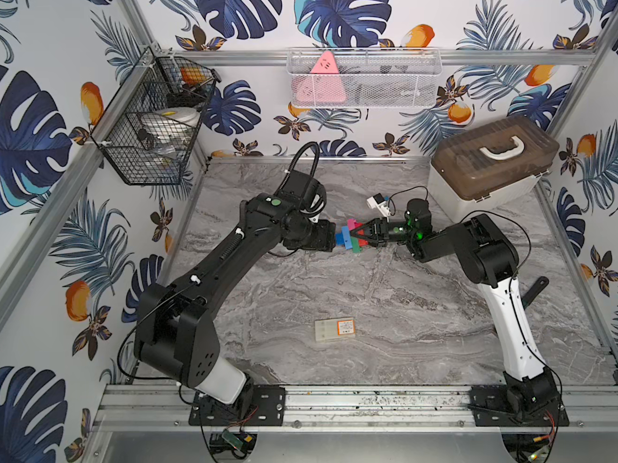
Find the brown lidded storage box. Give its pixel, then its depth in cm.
(512, 151), 96.6 cm
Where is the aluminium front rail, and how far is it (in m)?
(122, 407), 0.778 m
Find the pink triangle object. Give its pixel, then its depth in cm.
(324, 83), 91.9 cm
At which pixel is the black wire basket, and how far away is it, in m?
(147, 130), 0.843 m
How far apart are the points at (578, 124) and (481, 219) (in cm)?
64.0
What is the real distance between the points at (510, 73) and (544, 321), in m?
0.689
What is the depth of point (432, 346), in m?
0.846
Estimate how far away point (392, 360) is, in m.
0.827
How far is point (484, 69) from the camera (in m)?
0.998
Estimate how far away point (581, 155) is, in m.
1.039
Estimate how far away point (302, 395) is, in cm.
78.5
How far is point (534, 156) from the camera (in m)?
0.966
